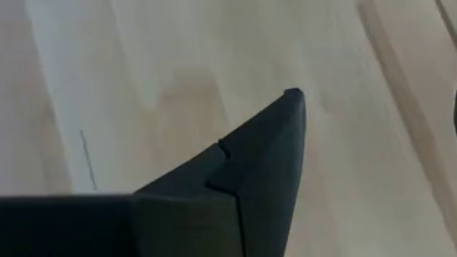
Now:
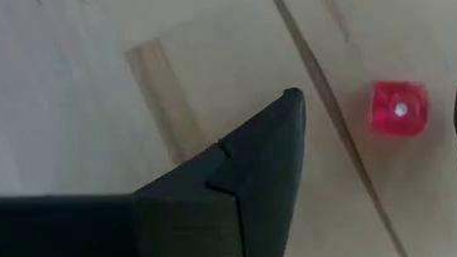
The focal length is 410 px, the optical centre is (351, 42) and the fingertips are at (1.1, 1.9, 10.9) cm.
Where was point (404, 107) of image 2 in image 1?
out of view
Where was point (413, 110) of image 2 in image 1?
out of view
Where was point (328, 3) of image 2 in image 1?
out of view
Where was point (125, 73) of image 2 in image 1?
[357, 20]
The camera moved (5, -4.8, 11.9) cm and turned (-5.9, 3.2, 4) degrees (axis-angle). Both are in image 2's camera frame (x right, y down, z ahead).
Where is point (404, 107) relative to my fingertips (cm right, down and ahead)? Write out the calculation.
In image 1: out of view, so can't triangulate
Depth by eye ~ 10.8 cm
Right of the camera = (x - centre x) * depth / focal length = (404 - 351) * 10.8 / 410 = 1.4 cm
Down from the camera = (y - centre y) * depth / focal length = (107 - 42) * 10.8 / 410 = 1.7 cm
From the fingertips = (right, down, depth) - fingertips = (1.4, 1.7, 10.8) - (1.1, 1.9, 10.9) = (0.3, -0.2, -0.1) cm
Is that point where the fingertips would close? yes
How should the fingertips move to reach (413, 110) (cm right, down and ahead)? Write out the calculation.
In image 1: out of view, so can't triangulate
Depth by eye ~ 10.8 cm
Right of the camera = (x - centre x) * depth / focal length = (413 - 351) * 10.8 / 410 = 1.6 cm
Down from the camera = (y - centre y) * depth / focal length = (110 - 42) * 10.8 / 410 = 1.8 cm
From the fingertips = (right, down, depth) - fingertips = (1.6, 1.8, 10.8) - (1.1, 1.9, 10.9) = (0.5, -0.1, -0.1) cm
Is that point where the fingertips would close? yes
